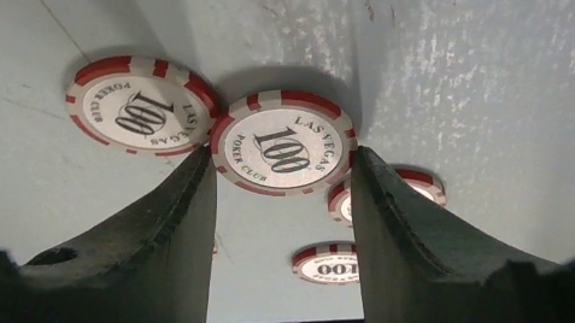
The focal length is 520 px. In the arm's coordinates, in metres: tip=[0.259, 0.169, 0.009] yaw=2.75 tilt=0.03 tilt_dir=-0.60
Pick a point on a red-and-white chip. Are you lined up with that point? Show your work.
Red-and-white chip: at (141, 105)
Where the gripper would land: (283, 157)
Offset right in the image ≈ -0.036 m
Offset up in the image ≈ 0.022 m
Image right, in the arm's axes = (cos(yaw), sin(yaw)) = (cos(2.75), sin(2.75)) = (-0.924, 0.382)
Image up, in the arm's axes = (-sin(yaw), cos(yaw)) = (-0.382, -0.924)
Move = offset right × image right + offset up × image up = -0.036 × (-0.924, 0.382) + 0.022 × (-0.382, -0.924) = (0.025, -0.034) m
New position = tip + move = (0.259, 0.169) + (0.025, -0.034) = (0.284, 0.135) m
Distance to move = √(0.025² + (-0.034)²) = 0.042 m
Lined up (within 0.02 m)? 0.042 ≥ 0.02, so no
